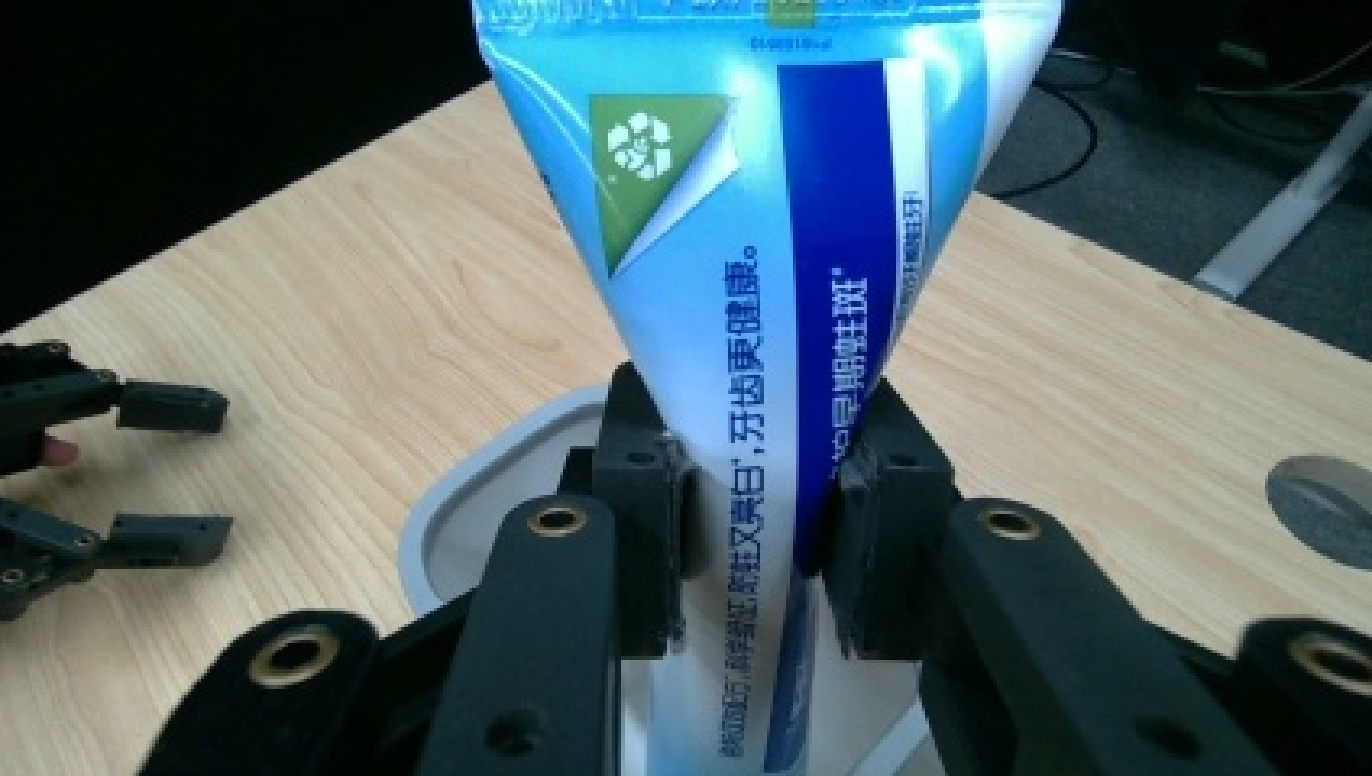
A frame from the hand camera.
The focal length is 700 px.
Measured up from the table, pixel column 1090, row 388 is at 0.0 cm.
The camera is 26.0 cm above the table.
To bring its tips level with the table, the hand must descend 16.5 cm.
